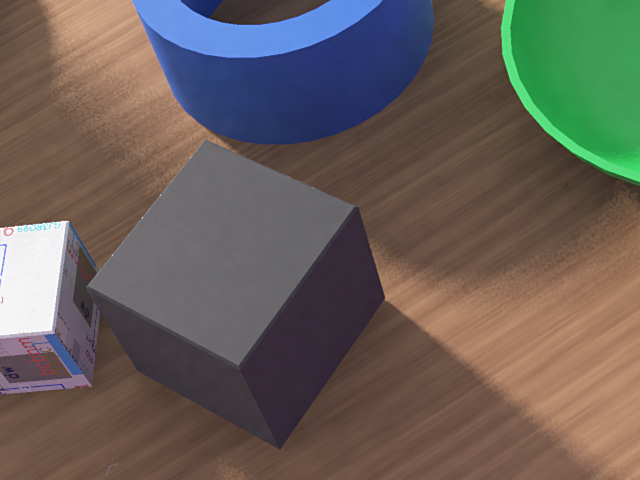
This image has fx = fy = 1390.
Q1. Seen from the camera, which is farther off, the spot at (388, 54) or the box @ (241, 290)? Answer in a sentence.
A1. Of the spot at (388, 54) and the box @ (241, 290), the one farther from the camera is the spot at (388, 54).

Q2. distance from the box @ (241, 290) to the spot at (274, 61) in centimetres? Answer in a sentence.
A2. The 3D distance between the box @ (241, 290) and the spot at (274, 61) comes to 9.5 cm.

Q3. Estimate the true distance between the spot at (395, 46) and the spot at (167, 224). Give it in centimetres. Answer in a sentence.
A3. distance from the spot at (395, 46) to the spot at (167, 224) is roughly 11.5 cm

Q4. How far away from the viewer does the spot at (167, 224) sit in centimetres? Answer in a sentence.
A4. Measured from the camera, the spot at (167, 224) is 42.1 cm away.

